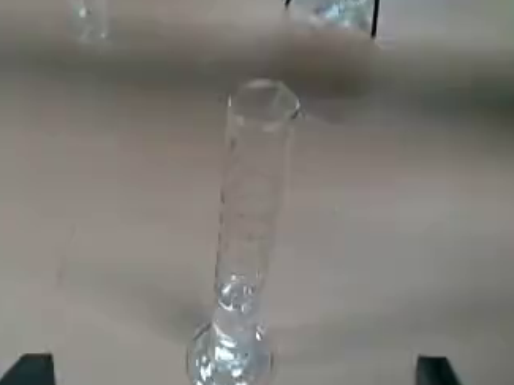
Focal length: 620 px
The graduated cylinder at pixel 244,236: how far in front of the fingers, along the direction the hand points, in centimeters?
17.1 cm
